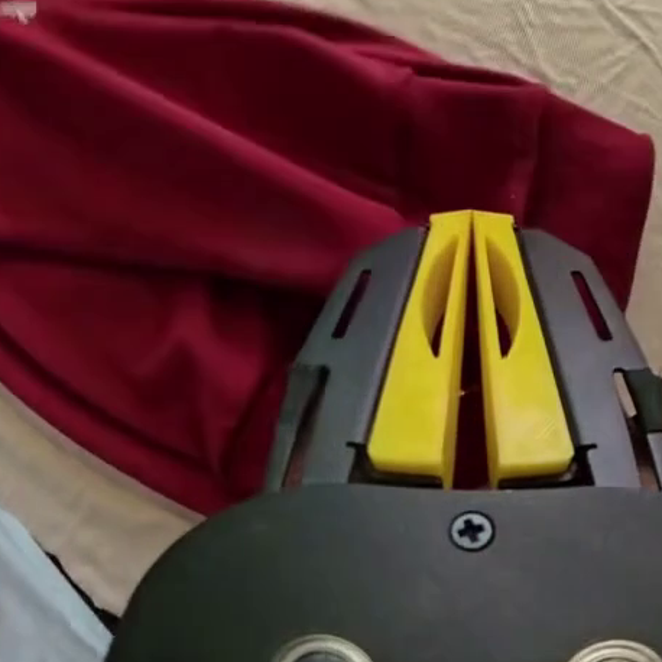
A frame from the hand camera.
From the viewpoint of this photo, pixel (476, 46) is 167 millimeters away.
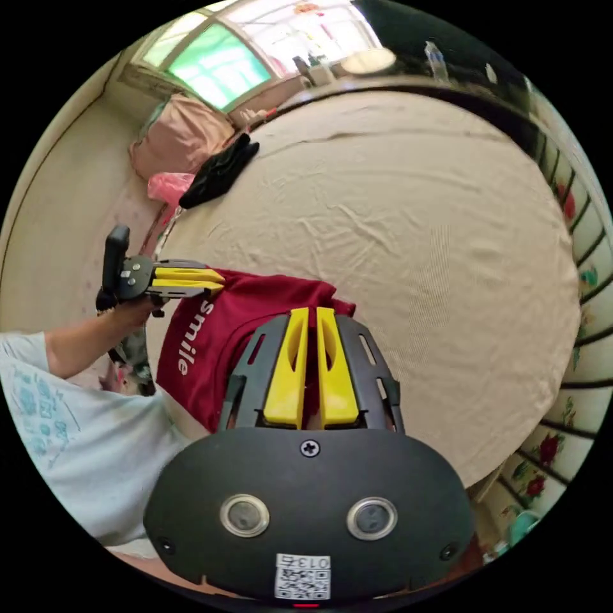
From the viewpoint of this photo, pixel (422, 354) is 150 millimeters away.
